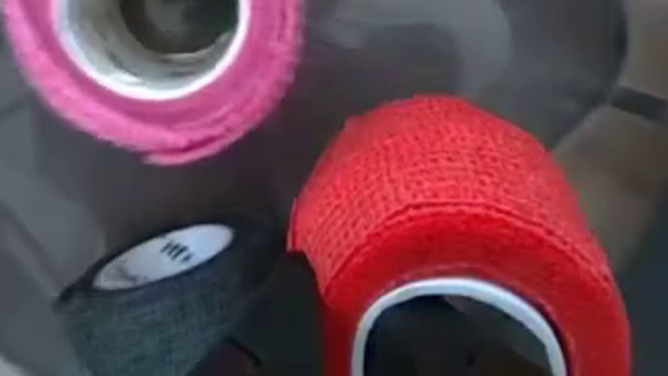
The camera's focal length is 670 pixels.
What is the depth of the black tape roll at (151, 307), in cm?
14.4
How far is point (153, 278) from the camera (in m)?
0.138
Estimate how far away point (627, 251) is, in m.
0.186
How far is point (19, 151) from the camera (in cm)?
17.5
